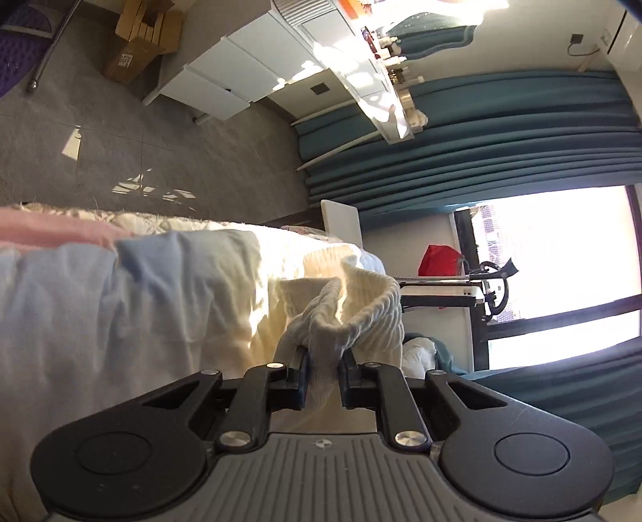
Prompt: Please report the distance between the lens and the spot at (420,358). (in meters)
Response: 1.34

Prompt: From this vantage point, how far off is the spot at (132,118), in meters?
Response: 0.82

Prompt: Of the two, the spot at (226,273) and the spot at (504,234), which is closest to the camera?
Response: spot at (226,273)

Prompt: Checking: how far is the spot at (420,358) from the spot at (566,235), in meters?
Response: 1.27

Prompt: Camera distance of the spot at (389,148), in meters?
Response: 1.70

